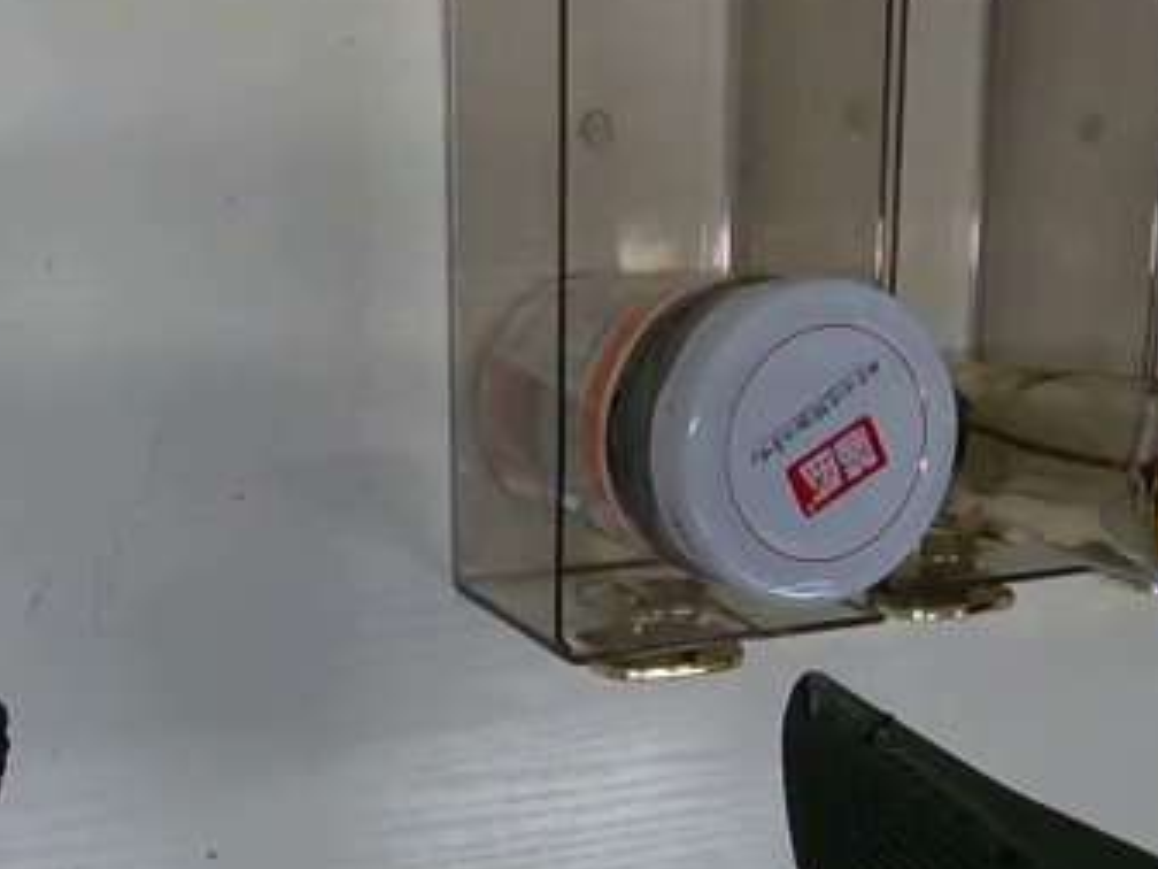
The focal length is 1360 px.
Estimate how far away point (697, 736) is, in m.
0.368
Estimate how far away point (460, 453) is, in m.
0.326
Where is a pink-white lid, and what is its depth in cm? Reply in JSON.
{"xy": [808, 405], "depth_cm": 24.7}
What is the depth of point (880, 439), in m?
0.254
